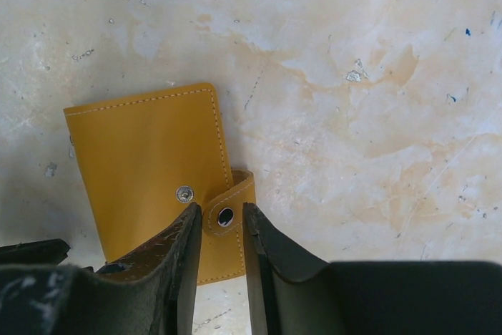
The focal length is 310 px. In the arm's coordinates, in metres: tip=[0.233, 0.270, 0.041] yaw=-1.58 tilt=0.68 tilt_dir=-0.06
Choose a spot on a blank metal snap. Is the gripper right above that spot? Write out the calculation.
Blank metal snap: pixel (225, 215)
Spot straight below the gripper: (222, 199)
Gap right in the image ~ 0.002 m
Gap up in the image ~ -0.009 m
Image right, in the arm's axes = (cos(yaw), sin(yaw)) = (cos(-1.58), sin(-1.58)) = (-0.009, -1.000)
Image up, in the arm's axes = (-sin(yaw), cos(yaw)) = (1.000, -0.009)
Move = gap right * image right + gap up * image up = 0.002 * (-0.009, -1.000) + (-0.009) * (1.000, -0.009) = (-0.009, -0.002) m
New position = tip + move = (0.233, 0.270) + (-0.009, -0.002) = (0.224, 0.268) m
Distance to move = sqrt((-0.009)**2 + (-0.002)**2) = 0.009 m
Lined up (within 0.02 m)? 0.009 < 0.02, so yes
